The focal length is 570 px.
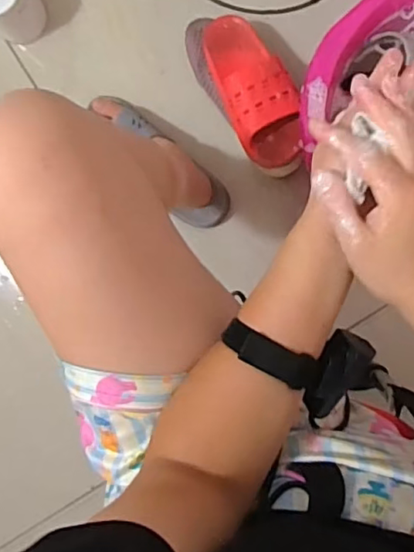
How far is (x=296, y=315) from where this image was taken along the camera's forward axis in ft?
1.376

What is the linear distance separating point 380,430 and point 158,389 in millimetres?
233

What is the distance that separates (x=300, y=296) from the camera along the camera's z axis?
0.419 meters

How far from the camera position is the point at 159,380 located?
43.8 cm

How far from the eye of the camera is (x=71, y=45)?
90.3 centimetres

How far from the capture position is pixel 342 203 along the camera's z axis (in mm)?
387

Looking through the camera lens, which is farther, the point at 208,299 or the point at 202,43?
the point at 202,43

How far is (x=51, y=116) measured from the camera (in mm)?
408

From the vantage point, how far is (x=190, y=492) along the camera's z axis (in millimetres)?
385

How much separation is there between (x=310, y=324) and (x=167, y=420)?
129 millimetres

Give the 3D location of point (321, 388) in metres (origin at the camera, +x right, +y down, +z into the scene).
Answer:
(0.089, 0.087, 0.442)

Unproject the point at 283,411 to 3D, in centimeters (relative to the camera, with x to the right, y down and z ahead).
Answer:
(5.7, 10.0, 42.2)

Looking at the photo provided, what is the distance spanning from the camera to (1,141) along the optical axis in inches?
15.76

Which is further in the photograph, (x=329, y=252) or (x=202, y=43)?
(x=202, y=43)

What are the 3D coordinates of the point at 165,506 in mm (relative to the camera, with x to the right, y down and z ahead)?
(-25, 143, 358)

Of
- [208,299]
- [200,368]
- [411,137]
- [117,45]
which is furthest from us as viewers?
[117,45]

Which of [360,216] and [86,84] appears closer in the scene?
[360,216]

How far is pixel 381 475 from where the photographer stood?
0.436m

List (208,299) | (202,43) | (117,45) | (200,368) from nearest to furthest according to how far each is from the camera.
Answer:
(200,368)
(208,299)
(202,43)
(117,45)

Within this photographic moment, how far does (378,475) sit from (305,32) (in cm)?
67.8

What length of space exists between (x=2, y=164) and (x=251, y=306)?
0.208 m

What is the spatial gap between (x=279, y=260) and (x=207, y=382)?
0.106m

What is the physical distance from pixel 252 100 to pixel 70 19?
362mm
